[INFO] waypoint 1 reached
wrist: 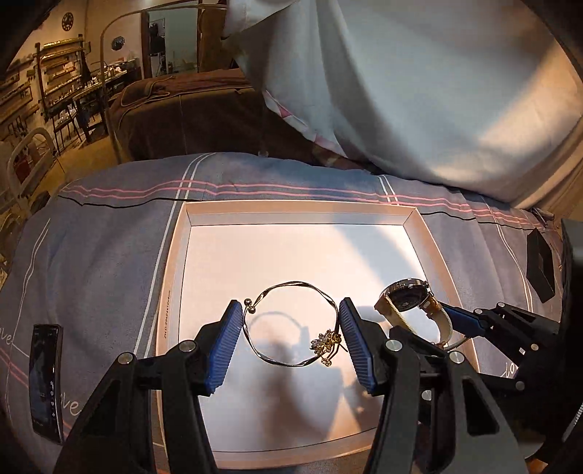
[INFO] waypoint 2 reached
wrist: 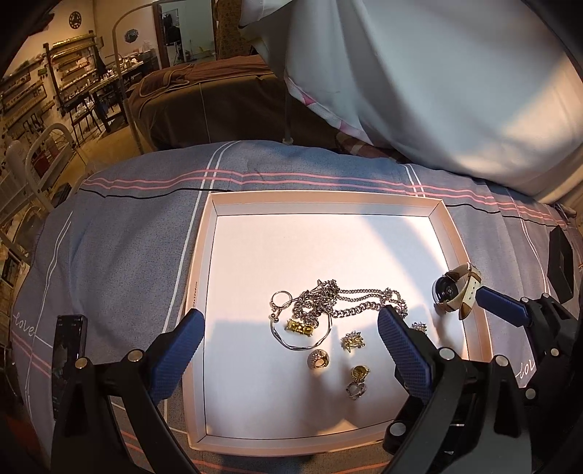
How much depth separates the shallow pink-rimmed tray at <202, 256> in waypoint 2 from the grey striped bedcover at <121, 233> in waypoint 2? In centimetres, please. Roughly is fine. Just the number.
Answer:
4
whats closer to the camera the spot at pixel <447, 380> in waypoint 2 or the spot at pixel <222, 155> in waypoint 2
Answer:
spot at pixel <447, 380> in waypoint 2
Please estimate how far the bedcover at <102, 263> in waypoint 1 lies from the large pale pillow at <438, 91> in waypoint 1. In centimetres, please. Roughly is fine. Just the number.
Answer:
55
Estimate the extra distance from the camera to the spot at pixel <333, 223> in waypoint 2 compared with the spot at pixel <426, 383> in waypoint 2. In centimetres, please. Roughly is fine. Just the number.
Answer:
20
